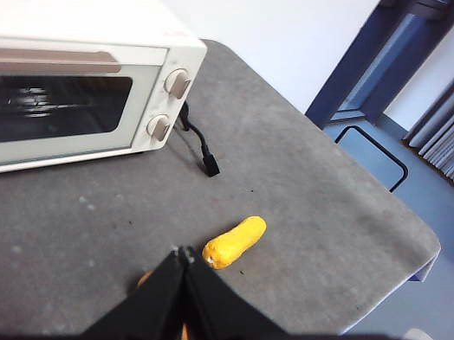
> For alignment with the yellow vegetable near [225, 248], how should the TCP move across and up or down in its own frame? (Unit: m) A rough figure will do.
The gripper should go 0.05 metres to the right and 0.19 metres down.
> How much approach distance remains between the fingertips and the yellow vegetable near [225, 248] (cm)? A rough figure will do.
33 centimetres.
